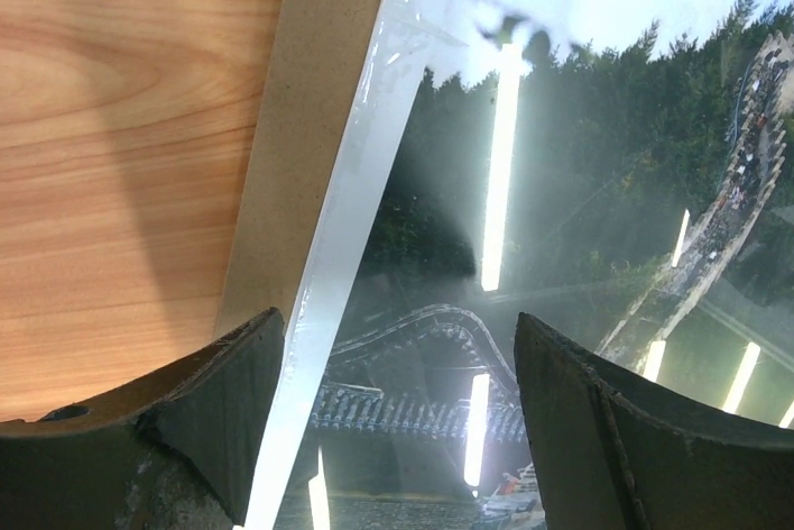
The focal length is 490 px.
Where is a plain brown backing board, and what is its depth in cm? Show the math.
Position in the image: (328, 18)
Edge pixels: (251, 154), (331, 171)
Span in the image = √((331 − 251)² + (171 − 154)²) = 82 px
Physical span ≈ 2.3 cm
Depth = focal length × physical span / span in the image = 490 × 2.3 / 82 = 13.7 cm
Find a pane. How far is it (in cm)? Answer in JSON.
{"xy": [625, 192], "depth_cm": 16.4}
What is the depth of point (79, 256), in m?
0.141
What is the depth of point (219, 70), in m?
0.127
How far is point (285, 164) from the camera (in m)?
0.138
